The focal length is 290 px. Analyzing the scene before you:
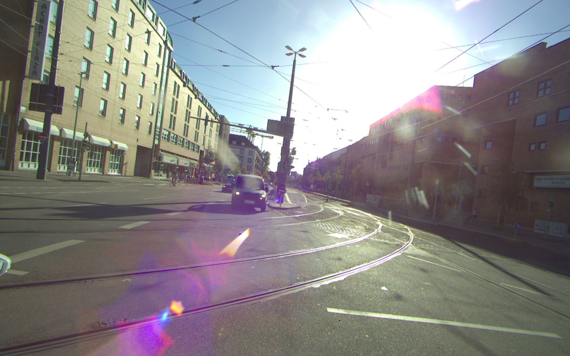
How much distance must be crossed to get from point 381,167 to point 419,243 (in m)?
68.5

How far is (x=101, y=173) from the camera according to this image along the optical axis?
32.4 meters

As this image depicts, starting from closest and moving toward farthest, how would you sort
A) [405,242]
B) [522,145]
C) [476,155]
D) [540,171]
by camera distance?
[405,242] → [540,171] → [522,145] → [476,155]

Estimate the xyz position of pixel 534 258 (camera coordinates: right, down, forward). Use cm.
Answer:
(908, 255, 1072)

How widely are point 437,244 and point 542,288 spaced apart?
4.93 m

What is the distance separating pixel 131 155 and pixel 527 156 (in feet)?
159

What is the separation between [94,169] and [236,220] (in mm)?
28121

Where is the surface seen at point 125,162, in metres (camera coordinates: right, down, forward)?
(-20.31, -2.88, 37.00)

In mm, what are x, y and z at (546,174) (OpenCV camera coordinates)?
(30154, -1304, 33943)

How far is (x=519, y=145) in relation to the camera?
35.4m

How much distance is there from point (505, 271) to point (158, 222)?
9.64 m

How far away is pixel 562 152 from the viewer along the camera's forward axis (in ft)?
99.4

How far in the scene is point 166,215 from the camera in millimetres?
9686

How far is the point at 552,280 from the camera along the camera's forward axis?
7.27 meters

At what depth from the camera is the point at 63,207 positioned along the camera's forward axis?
29.3ft

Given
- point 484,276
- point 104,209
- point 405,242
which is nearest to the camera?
point 484,276

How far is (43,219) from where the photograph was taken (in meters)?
6.96

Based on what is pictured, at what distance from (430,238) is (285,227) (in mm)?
6950

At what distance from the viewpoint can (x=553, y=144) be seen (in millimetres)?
31344

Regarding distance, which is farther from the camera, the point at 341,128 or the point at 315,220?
the point at 341,128

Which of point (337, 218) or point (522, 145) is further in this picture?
point (522, 145)

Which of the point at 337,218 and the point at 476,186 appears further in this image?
the point at 476,186

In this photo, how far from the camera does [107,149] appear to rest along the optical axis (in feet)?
108
